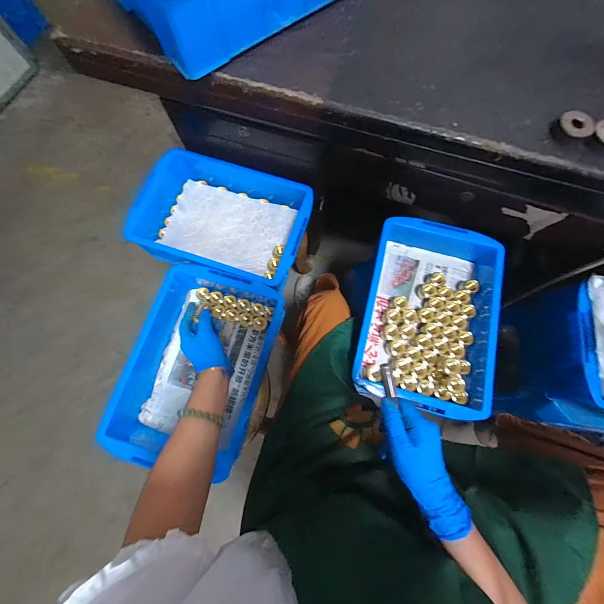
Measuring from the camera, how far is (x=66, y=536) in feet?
3.460

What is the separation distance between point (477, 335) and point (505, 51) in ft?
1.532

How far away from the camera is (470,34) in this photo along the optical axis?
39.4 centimetres

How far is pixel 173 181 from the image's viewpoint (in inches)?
24.95

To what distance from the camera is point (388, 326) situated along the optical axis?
21.55 inches

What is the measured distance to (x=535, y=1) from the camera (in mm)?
404

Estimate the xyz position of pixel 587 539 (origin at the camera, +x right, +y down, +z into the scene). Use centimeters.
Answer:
(37.6, 31.3, 35.6)

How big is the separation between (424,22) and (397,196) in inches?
10.37

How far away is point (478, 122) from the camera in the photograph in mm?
352

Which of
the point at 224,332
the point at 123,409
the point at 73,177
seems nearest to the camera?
the point at 123,409

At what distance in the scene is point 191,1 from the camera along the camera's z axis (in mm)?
296

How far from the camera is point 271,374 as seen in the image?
92.8cm

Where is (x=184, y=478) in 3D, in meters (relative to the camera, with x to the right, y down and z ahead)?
(-0.137, 0.206, 0.316)

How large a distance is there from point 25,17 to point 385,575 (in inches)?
89.63

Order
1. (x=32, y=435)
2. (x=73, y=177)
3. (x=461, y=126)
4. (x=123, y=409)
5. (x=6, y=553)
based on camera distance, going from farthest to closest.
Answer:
(x=73, y=177)
(x=32, y=435)
(x=6, y=553)
(x=123, y=409)
(x=461, y=126)

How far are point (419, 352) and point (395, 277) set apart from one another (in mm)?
170

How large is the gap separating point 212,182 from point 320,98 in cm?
41.0

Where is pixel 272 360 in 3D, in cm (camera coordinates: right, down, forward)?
(-10.4, 20.3, 94.4)

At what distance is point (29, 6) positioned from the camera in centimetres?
123.9

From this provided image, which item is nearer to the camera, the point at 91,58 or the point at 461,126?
the point at 461,126

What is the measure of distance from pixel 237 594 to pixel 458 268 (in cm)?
62.5

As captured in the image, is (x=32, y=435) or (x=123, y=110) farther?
(x=123, y=110)
